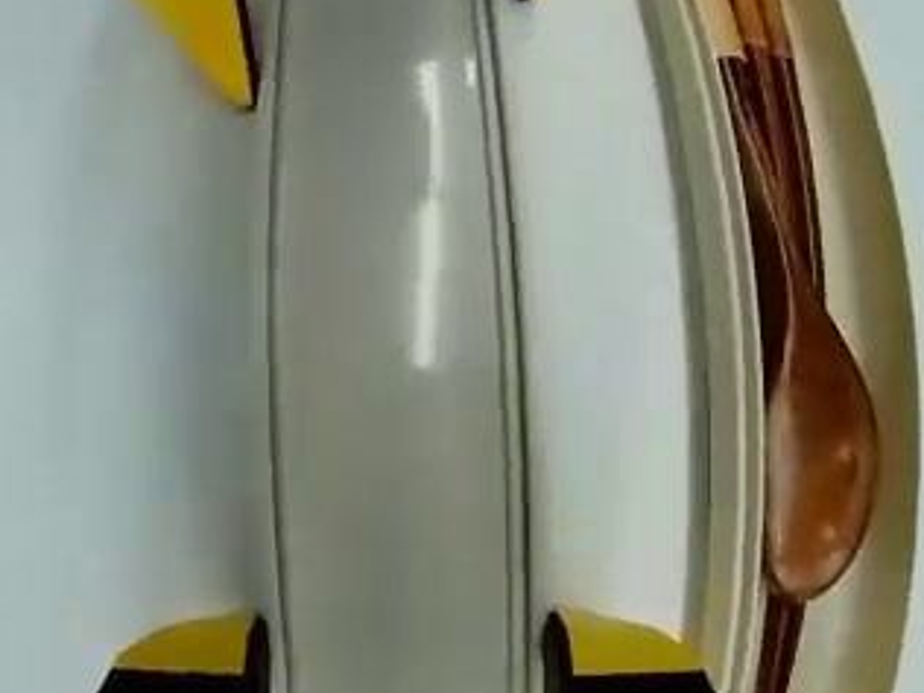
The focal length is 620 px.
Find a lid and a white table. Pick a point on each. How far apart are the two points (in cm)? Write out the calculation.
Lid: pixel (393, 305), depth ≈ 12.5 cm
White table: pixel (42, 305), depth ≈ 12.8 cm
Offset in the image plane ≈ 8.3 cm
Depth offset = 12.8 − 12.5 = 0.3 cm
Distance = √(offset in the image plane² + depth offset²) = √(8.3² + 0.3²) = 8.3 cm
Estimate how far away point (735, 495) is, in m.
0.105
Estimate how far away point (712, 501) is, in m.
0.116
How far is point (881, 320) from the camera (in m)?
0.109
